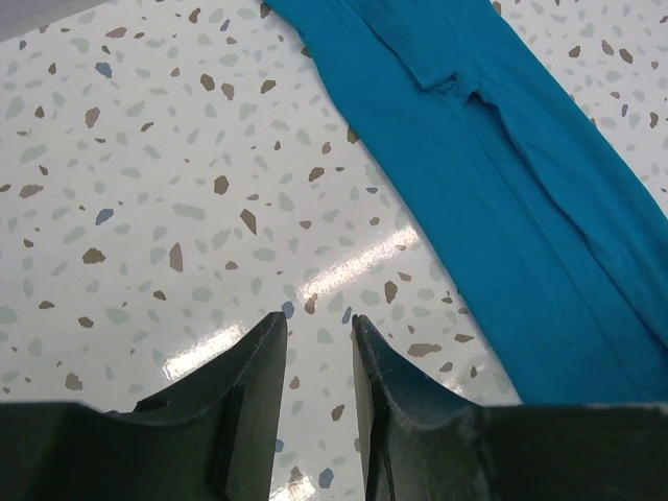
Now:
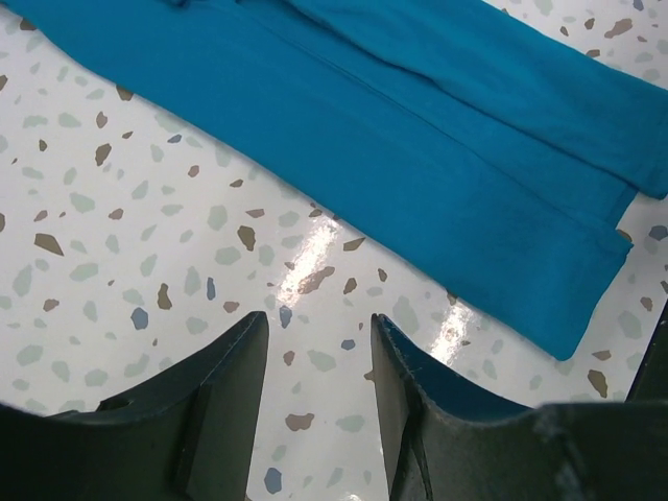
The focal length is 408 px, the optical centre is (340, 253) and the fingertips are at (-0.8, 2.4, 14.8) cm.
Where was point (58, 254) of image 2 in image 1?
[253, 232]
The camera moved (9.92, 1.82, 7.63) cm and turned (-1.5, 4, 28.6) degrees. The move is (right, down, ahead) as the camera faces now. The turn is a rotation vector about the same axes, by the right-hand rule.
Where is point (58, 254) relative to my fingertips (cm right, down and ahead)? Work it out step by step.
Match in image 1: (253, 232)
Lens distortion: small
Without the rotation = (253, 232) rotated by (1.5, -4, -28.6) degrees = (222, 273)
Shift in x = 222 - 58 = 164 px
Pixels from centre = 222 - 340 = -118 px
Depth = (focal length × move right - pixels from centre × move ahead) / shift = (408 × 9.92 - (-118) × 7.63) / 164 = (4047.36 - (-900.34)) / 164 = 4947.7 / 164 = 30.2 cm
Right of the camera ≈ -21.1 cm
Down from the camera ≈ 0.0 cm
From the fingertips = (right, down, depth) - fingertips = (-21.1, 0.0, 30.2) - (-0.8, 2.4, 14.8) = (-20.3, -2.4, 15.4) cm
Between the fingers? no
